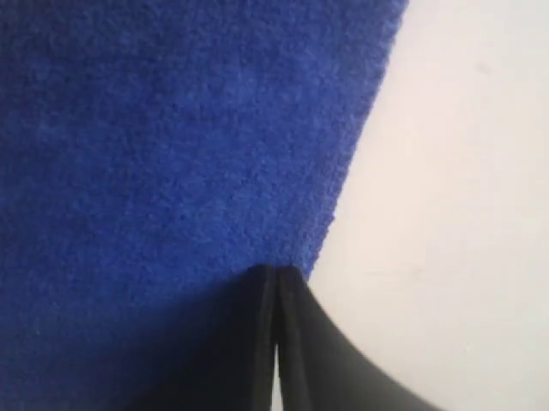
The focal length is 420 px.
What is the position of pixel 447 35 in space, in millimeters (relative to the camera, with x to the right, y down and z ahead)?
(47, -41, 115)

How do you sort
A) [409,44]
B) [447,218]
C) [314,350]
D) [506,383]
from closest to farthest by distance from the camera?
1. [314,350]
2. [409,44]
3. [447,218]
4. [506,383]

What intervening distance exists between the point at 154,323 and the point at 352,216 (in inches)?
2.62

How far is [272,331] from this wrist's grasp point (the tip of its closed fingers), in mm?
31

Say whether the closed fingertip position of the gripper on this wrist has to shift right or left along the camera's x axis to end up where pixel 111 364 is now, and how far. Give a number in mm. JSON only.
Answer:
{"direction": "left", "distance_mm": 47}

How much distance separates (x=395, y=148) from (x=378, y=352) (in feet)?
0.286

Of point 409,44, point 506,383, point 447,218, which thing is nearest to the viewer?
point 409,44

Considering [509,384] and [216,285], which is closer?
[216,285]

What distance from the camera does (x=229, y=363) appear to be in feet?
0.235

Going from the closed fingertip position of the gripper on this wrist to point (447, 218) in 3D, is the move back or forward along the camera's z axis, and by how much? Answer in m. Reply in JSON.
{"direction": "forward", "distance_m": 0.027}

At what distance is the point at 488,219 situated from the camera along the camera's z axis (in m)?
0.155

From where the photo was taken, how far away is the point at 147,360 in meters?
0.124

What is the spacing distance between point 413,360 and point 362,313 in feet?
0.147

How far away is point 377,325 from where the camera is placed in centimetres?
16.0

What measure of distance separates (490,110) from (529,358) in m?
0.149

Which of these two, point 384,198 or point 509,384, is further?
point 509,384

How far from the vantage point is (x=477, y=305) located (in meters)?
0.176

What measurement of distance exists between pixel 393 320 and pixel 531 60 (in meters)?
0.100

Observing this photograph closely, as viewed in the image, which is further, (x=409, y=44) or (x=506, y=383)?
(x=506, y=383)

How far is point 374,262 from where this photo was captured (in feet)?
0.474

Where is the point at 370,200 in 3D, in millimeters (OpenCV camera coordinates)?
(30, 4, 132)

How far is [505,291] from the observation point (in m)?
0.179

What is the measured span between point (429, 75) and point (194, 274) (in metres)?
0.087

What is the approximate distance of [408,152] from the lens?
128mm

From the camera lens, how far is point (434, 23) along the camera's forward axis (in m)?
0.113

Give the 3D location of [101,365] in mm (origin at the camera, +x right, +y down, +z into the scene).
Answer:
(-48, 50, 120)

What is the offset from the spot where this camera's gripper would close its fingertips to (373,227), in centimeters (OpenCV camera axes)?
(3.1, -2.1, 1.7)
